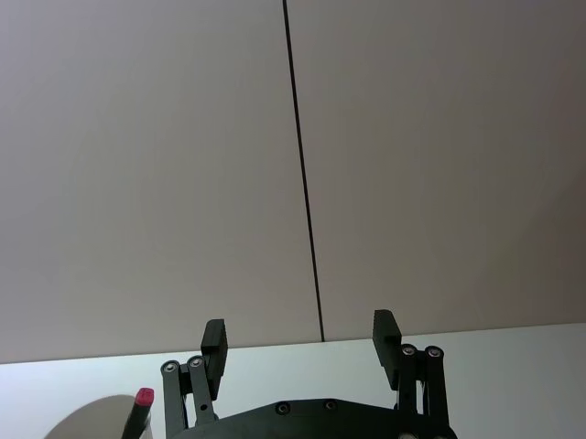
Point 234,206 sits 47.1 cm from the camera.
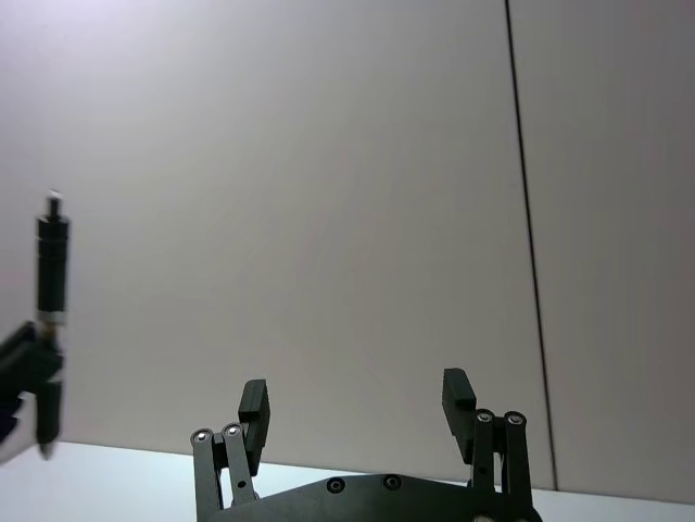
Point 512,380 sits 49.4 cm from the camera.
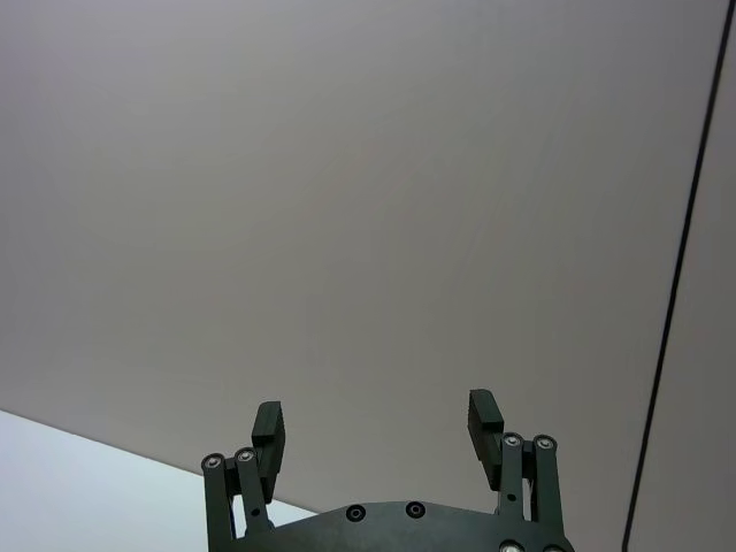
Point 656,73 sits 31.9 cm from the camera.
